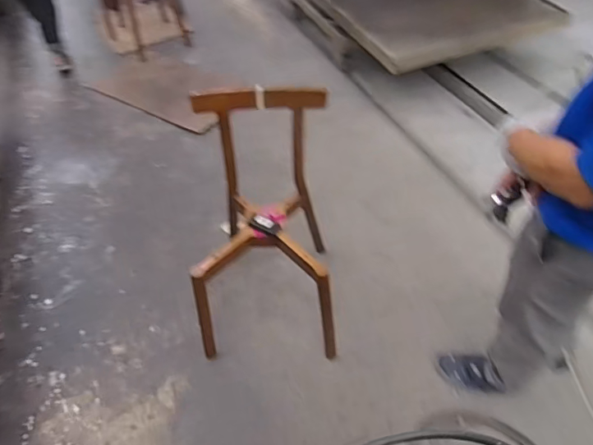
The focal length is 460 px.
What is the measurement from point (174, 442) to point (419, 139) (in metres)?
1.888

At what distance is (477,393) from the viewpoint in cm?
150.2

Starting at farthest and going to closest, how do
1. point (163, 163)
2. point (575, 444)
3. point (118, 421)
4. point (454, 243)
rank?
point (163, 163) → point (454, 243) → point (118, 421) → point (575, 444)

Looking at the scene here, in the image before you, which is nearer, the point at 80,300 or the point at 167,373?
the point at 167,373

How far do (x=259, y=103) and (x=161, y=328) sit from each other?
91.3cm

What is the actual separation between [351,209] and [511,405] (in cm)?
103.7

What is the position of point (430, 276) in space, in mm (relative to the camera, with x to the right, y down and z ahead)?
(539, 216, 1844)

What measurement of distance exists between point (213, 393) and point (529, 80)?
2244 millimetres

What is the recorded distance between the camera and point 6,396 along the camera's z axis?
5.332 ft

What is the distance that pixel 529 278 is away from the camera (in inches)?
39.92

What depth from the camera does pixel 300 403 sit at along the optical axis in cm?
151.9

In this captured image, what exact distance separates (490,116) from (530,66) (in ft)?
1.040

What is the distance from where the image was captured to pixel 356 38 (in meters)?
2.670

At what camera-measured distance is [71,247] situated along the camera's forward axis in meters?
2.088

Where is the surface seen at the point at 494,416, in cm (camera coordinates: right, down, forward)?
(62.9, 61.8, 146.3)

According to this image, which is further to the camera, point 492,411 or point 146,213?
point 146,213

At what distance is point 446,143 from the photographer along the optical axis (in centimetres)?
242.5

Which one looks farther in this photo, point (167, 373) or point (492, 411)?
point (167, 373)

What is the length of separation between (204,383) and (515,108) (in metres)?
2.051

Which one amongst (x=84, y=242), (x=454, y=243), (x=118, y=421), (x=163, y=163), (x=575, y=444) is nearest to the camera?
(x=575, y=444)

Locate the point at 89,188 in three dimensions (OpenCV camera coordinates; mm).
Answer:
(-1080, -178, 2404)

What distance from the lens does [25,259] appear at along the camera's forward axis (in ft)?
6.724

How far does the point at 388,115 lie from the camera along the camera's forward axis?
2.777 metres
